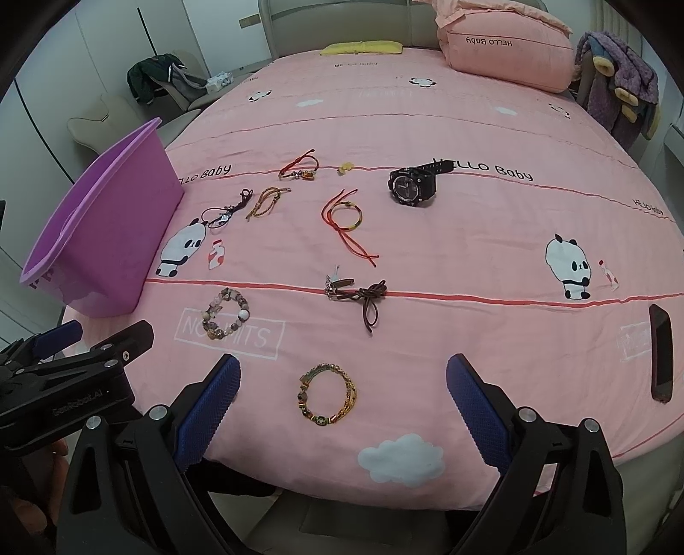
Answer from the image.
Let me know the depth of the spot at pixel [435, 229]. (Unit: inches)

12 inches

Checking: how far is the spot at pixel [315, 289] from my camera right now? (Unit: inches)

12 inches

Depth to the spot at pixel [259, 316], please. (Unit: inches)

11 inches

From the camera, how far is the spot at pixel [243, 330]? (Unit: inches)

11 inches

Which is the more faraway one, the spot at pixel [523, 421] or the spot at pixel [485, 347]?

the spot at pixel [485, 347]

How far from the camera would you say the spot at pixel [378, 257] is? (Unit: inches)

12 inches

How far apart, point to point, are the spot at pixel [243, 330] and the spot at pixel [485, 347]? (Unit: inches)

10 inches

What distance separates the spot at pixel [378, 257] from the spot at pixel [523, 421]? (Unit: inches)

10 inches

